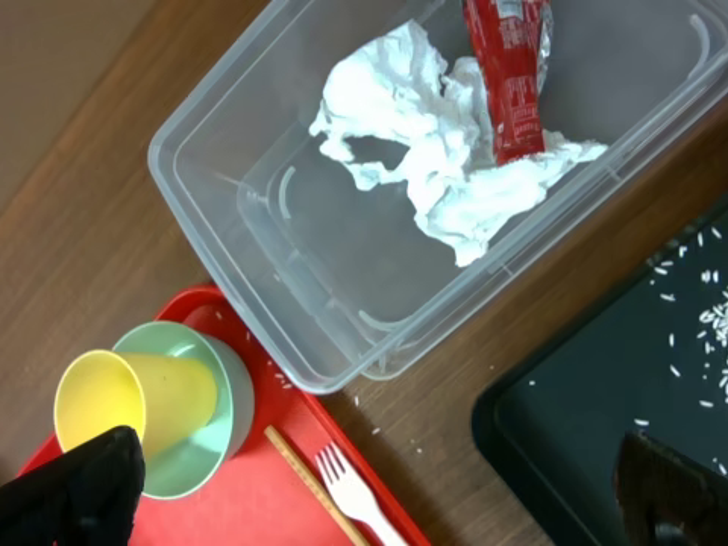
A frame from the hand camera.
[request] Estimate depth: the spot at pixel 455,135.
(A) 503 mm
(B) 864 mm
(C) 170 mm
(D) 292 mm
[reply] D
[request] I'm wondering how far the spot at pixel 385,511 is from the spot at pixel 6,454.
(A) 91 mm
(B) 183 mm
(C) 46 mm
(D) 367 mm
[reply] D
[request] From where this photo was taken, how far away is the spot at pixel 537,434?
(A) 295 mm
(B) 151 mm
[reply] A
[request] Are the camera and the spot at pixel 385,511 separated by more than 100 mm?
(A) No
(B) Yes
[reply] B
[request] Need depth of the spot at pixel 382,144 from the camera.
(A) 335 mm
(B) 233 mm
(C) 162 mm
[reply] A
[request] The spot at pixel 20,199 is how far from the camera?
(A) 124 mm
(B) 243 mm
(C) 63 mm
(D) 479 mm
[reply] D
